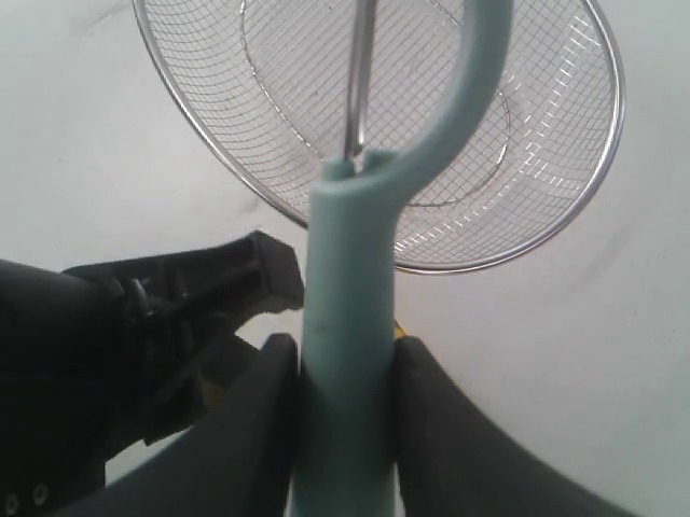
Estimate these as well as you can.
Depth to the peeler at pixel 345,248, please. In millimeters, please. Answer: Around 102 mm.
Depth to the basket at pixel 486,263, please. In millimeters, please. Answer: Around 272 mm.
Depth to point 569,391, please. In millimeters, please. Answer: Around 317 mm.
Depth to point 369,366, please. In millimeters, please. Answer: Around 105 mm.
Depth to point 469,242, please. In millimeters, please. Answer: Around 303 mm.
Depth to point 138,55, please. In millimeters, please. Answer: Around 385 mm.
